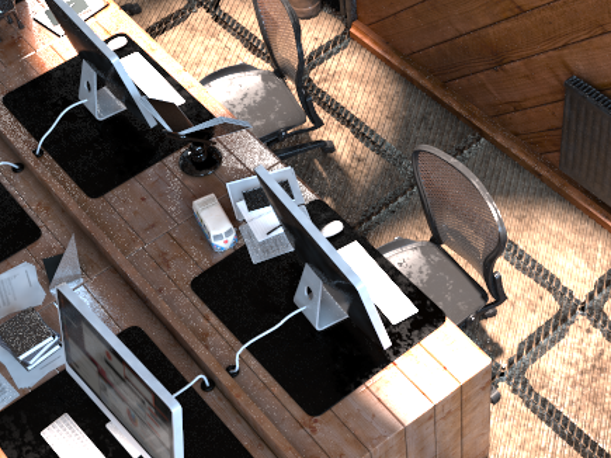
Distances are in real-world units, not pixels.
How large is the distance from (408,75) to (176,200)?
1872 millimetres

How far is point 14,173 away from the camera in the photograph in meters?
5.60

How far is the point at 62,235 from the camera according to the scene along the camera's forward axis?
211 inches

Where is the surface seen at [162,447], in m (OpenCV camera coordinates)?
(-0.49, 0.75, 4.34)

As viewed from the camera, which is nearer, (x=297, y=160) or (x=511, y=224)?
(x=511, y=224)

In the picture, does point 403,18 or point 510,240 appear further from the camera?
point 403,18

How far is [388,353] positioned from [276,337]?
1.47 ft

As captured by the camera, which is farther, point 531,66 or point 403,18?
point 403,18

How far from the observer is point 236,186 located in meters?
5.41

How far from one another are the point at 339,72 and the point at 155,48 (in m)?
1.23

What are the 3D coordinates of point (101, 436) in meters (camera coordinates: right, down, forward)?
(-0.75, 0.77, 4.71)

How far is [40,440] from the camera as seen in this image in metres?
4.73

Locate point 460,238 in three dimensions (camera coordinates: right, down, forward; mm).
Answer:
(653, 38, 5236)

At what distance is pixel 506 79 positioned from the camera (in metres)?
6.08

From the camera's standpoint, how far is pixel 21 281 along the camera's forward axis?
17.1 ft

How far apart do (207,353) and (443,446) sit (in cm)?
101

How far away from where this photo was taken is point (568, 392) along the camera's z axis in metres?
5.47

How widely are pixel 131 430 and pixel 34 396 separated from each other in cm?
54

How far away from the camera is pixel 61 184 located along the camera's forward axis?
5536 millimetres

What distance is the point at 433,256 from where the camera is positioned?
5.43 meters

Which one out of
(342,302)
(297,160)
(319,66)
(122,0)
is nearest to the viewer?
(342,302)

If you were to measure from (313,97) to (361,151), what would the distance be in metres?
0.49

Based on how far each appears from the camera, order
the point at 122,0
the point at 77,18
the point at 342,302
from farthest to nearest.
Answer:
the point at 122,0 → the point at 77,18 → the point at 342,302
